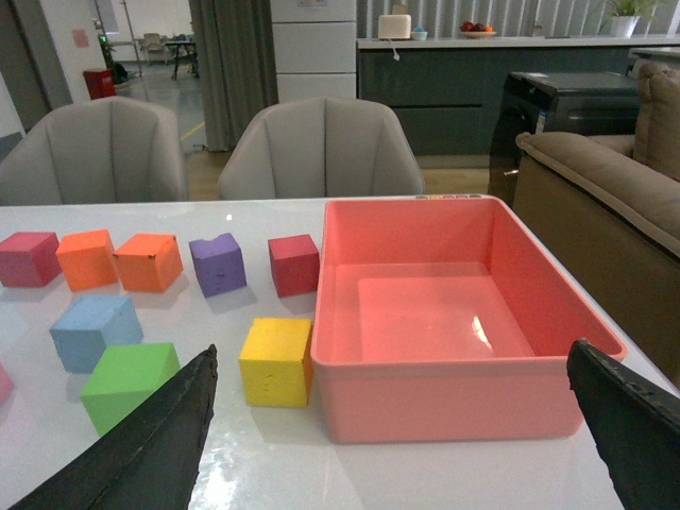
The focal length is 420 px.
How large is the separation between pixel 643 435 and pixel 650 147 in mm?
1737

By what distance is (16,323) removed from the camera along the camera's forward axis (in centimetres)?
54.0

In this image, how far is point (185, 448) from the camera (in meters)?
0.083

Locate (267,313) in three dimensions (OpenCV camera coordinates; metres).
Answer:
(-0.095, 0.070, 0.550)

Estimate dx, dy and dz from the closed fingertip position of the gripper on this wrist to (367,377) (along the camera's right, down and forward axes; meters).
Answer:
(0.012, 0.067, 0.221)

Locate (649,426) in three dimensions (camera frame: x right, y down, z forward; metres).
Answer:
(0.055, 0.030, 0.075)

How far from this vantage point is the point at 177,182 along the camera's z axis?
0.998 meters

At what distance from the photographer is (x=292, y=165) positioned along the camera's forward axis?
107.4 cm

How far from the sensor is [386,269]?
631 millimetres

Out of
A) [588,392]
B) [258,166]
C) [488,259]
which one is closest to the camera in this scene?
[588,392]

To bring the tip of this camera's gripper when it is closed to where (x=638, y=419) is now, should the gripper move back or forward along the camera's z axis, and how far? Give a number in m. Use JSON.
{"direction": "back", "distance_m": 0.023}

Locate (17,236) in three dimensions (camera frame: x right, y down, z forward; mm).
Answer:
(-476, -35, 618)

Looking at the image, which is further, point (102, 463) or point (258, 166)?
point (258, 166)

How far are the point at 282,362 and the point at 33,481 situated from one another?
22.9cm

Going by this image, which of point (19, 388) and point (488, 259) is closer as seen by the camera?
point (19, 388)

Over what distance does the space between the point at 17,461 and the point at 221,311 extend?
250mm

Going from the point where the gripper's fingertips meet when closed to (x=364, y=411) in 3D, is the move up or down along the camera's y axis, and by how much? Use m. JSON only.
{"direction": "down", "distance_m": 0.102}

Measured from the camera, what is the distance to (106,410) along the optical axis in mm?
360

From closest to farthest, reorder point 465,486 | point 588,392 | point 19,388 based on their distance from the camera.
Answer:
point 588,392 < point 465,486 < point 19,388

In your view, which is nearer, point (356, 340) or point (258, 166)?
point (356, 340)

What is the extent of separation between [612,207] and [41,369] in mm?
1319

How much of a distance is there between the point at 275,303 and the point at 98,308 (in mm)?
209

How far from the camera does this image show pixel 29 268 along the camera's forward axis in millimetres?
596

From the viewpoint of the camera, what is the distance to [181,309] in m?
0.561

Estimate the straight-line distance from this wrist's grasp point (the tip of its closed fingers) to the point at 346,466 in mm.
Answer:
301

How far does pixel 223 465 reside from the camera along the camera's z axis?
0.362 m

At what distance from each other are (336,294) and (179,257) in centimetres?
24.6
